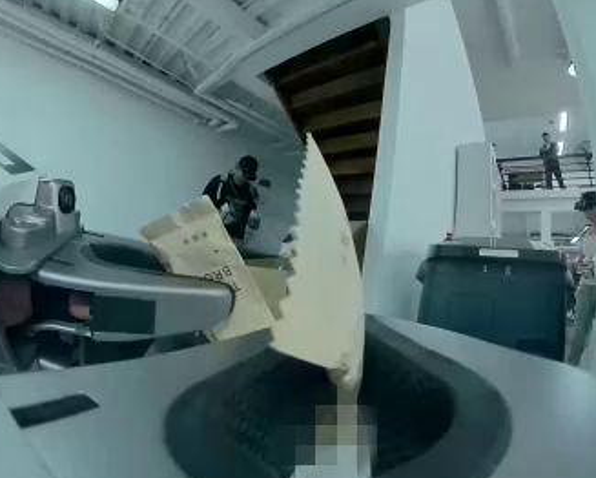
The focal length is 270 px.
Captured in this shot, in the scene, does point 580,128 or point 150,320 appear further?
point 580,128

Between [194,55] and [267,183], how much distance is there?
212.0cm

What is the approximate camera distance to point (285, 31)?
1.60 m

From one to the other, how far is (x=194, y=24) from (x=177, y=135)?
4.996 ft

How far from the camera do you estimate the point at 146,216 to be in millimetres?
3176

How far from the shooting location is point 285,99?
2.49 metres

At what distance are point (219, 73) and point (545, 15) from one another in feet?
16.33

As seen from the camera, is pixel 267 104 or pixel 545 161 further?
pixel 545 161

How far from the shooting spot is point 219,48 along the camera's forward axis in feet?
7.41

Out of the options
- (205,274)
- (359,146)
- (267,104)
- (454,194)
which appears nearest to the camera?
(205,274)

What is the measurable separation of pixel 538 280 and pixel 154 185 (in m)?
3.61

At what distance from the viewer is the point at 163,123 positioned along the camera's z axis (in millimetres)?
3114

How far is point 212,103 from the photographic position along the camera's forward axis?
3.01m

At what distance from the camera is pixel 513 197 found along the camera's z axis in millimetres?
4570

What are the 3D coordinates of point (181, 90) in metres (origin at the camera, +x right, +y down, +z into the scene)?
(-1.421, -1.644, 2.846)

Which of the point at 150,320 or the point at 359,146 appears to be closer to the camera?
the point at 150,320

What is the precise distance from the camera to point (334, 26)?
1.44m

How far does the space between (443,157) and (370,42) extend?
3.260ft

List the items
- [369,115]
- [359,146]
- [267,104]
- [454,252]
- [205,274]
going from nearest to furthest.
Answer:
[205,274], [454,252], [369,115], [359,146], [267,104]

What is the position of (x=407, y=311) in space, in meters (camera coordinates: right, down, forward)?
(0.520, 0.369, 1.290)

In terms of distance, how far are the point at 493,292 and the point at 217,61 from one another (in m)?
3.02

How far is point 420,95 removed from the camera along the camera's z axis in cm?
129.2

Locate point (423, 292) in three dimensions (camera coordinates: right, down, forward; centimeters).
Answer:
(48.5, 22.8, 102.4)
